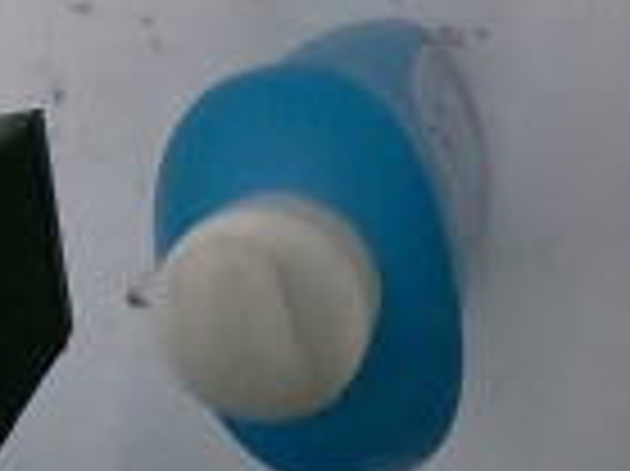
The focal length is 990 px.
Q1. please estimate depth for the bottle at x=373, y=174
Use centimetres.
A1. Looks like 16.6 centimeters.

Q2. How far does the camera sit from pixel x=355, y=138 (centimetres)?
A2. Depth: 16.8 centimeters.

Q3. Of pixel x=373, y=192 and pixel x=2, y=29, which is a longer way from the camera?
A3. Looks like pixel x=2, y=29.

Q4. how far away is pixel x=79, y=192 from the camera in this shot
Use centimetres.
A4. Somewhere near 36.2 centimeters.

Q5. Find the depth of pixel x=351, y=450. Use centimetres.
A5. The depth is 18.5 centimeters.

